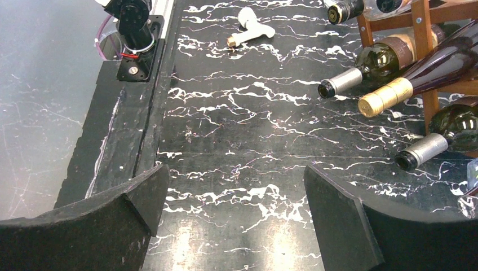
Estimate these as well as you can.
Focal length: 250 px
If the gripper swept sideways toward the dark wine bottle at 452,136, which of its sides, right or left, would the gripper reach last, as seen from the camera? Right.
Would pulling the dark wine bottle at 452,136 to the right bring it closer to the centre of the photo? No.
